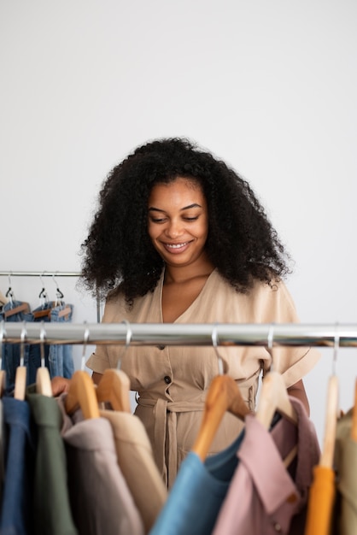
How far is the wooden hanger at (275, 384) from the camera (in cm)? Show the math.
Opposite edges: (271, 325), (294, 423)
True size ≈ 13.7 cm
Size in pixels = √((294 - 271)² + (423 - 325)²) = 101 px
Focal length ≈ 620 px
Depth = focal length · true size / size in pixels = 620 · 13.7 / 101 = 84.1 cm
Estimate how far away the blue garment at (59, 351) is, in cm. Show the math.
Opposite edges: (60, 303), (61, 377)
True size ≈ 29.6 cm
Size in pixels = √((61 - 60)² + (377 - 303)²) = 74 px
Depth = focal length · true size / size in pixels = 620 · 29.6 / 74 = 248.0 cm
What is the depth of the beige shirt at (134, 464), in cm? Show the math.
Opposite edges: (104, 410), (148, 532)
True size ≈ 17.2 cm
Size in pixels = √((148 - 104)² + (532 - 410)²) = 130 px
Depth = focal length · true size / size in pixels = 620 · 17.2 / 130 = 82.0 cm
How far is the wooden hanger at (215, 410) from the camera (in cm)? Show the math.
Opposite edges: (242, 398), (192, 450)
True size ≈ 9.7 cm
Size in pixels = √((242 - 192)² + (450 - 398)²) = 72 px
Depth = focal length · true size / size in pixels = 620 · 9.7 / 72 = 83.5 cm
